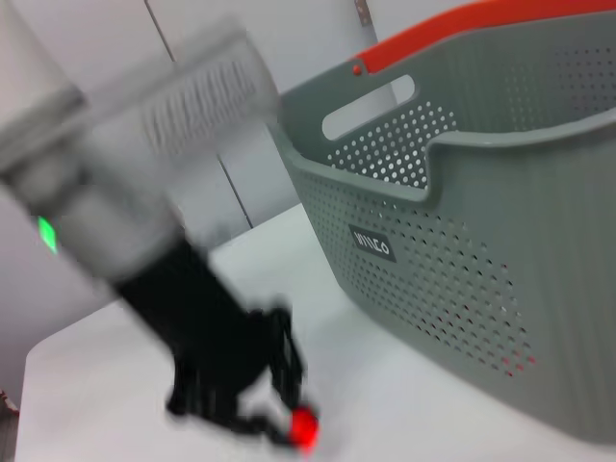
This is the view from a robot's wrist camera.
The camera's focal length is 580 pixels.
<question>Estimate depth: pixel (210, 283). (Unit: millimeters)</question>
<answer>Maybe 333 millimeters.</answer>
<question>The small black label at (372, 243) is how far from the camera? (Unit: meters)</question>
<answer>Maybe 0.406 meters.</answer>
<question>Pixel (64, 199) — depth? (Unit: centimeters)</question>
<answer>Approximately 28.9 centimeters.</answer>
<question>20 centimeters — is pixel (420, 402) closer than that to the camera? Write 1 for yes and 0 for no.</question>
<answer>0</answer>
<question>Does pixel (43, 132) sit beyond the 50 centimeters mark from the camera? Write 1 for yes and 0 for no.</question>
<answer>0</answer>
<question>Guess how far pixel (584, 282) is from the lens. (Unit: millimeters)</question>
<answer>Somewhere near 263 millimeters.</answer>
